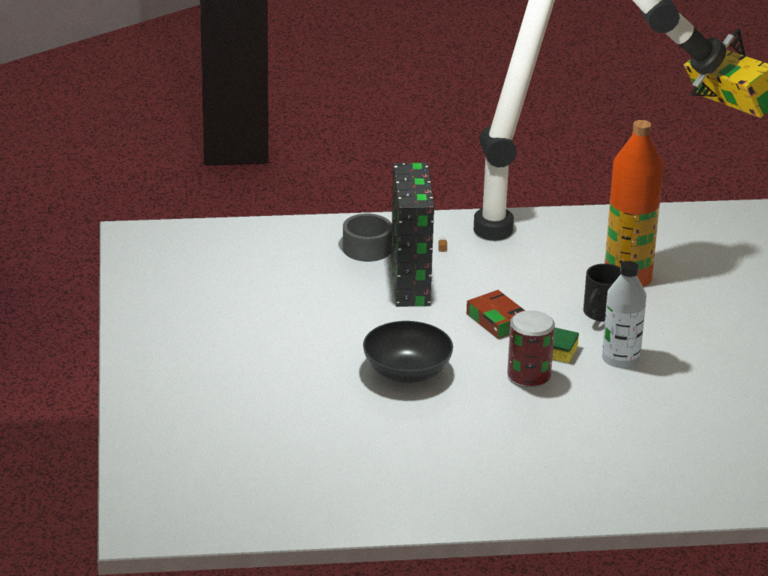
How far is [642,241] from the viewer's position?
3960 mm

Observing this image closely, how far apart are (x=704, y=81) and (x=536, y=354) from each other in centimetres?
72.2

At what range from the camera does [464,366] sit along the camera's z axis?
379.3 cm

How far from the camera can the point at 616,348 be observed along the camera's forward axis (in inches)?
148.86

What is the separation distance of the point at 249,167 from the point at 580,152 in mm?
860

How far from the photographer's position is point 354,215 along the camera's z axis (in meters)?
4.11

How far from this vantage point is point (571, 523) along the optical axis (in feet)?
11.29

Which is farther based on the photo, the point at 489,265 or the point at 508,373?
the point at 489,265

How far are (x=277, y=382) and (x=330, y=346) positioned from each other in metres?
0.14

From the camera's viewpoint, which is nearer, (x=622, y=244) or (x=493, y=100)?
(x=622, y=244)

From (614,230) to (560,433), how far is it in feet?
1.59

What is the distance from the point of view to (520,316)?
3.73 meters

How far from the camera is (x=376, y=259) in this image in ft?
13.36

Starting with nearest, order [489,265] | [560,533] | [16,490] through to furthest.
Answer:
[560,533]
[489,265]
[16,490]

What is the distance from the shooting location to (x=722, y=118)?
598.7cm

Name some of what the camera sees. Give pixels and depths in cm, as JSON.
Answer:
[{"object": "bowl", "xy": [407, 350], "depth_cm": 381.4}]

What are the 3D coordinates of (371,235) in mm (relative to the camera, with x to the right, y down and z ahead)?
(-23, -96, 4137)

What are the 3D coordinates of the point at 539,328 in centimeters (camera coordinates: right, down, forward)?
(25.7, 6.6, 369.8)
